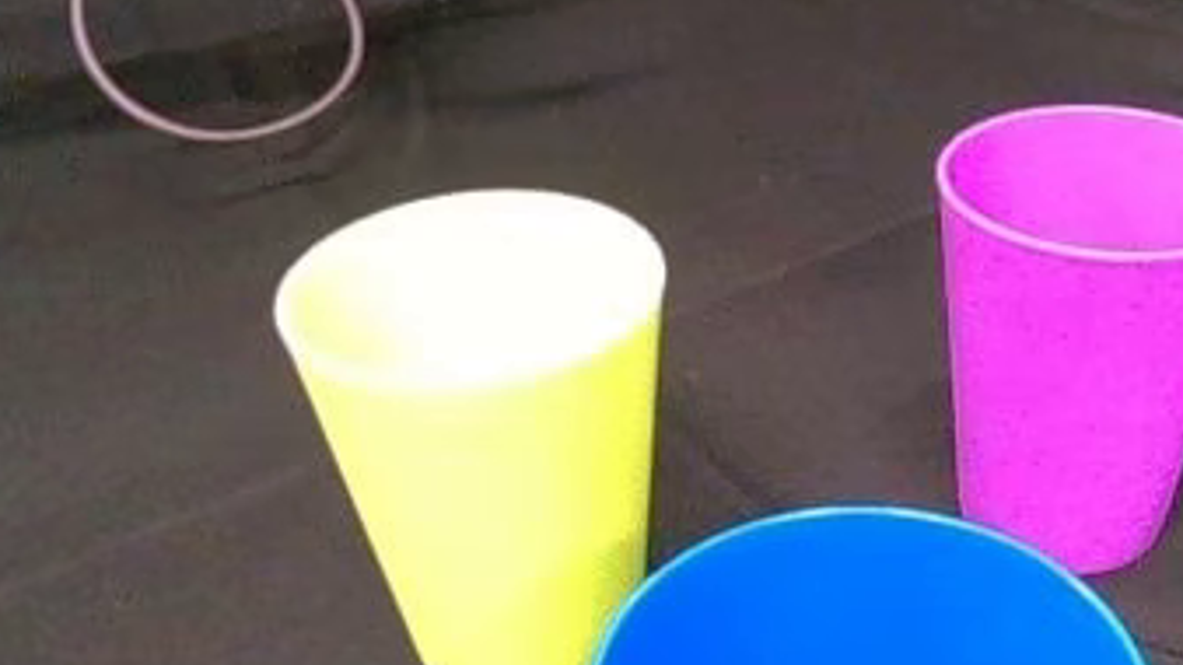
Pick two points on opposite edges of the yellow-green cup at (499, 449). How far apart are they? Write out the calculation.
Actual span ≈ 5.2 cm
Edge pixels: (334, 449), (652, 449)
Span in the image = 652 − 334 = 318 px
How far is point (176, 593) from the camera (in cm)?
28.8
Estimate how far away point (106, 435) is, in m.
0.33
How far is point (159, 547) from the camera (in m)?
0.30
